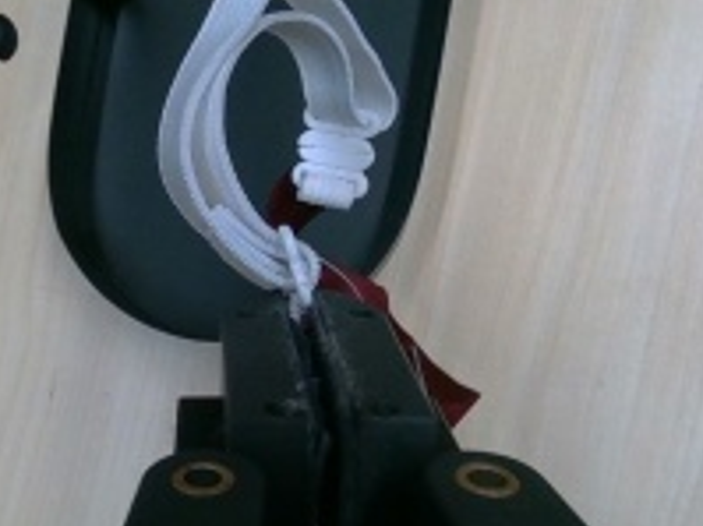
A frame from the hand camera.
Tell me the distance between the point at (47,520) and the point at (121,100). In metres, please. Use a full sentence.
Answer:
distance from the point at (47,520) to the point at (121,100) is roughly 0.192 metres
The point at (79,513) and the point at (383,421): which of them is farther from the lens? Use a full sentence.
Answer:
Checking the point at (79,513) against the point at (383,421), the farther from the camera turns out to be the point at (79,513).
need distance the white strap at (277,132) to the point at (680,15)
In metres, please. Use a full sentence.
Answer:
From the white strap at (277,132) to the point at (680,15) it is 0.163 metres.
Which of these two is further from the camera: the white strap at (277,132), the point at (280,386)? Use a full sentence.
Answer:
Between the point at (280,386) and the white strap at (277,132), the one that lies farther from the camera is the white strap at (277,132).
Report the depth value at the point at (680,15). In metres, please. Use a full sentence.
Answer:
The distance from the camera to the point at (680,15) is 0.327 metres.
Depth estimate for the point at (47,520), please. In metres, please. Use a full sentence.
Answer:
From the viewpoint of this photo, the point at (47,520) is 0.323 metres away.
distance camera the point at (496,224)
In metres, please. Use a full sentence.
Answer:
The point at (496,224) sits 0.323 metres from the camera.
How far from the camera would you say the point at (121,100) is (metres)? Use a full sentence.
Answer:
The depth at the point at (121,100) is 0.337 metres.
